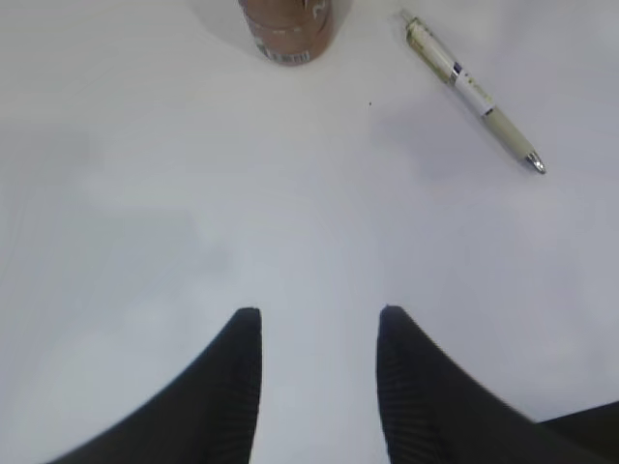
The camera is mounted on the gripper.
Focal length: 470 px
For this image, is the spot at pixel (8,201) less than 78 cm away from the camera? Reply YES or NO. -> YES
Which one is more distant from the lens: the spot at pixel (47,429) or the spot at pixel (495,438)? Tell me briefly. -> The spot at pixel (47,429) is further.
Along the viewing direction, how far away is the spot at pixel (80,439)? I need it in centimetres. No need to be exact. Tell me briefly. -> About 33 cm from the camera.
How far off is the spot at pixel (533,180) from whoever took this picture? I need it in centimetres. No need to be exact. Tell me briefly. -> Approximately 32 cm.
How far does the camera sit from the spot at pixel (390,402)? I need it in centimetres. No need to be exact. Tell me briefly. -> Looks like 11 cm.
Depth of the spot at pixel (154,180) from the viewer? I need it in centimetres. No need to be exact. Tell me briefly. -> Estimated at 34 cm.
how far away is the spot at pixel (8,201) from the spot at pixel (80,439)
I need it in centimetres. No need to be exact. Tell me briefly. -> 18 cm
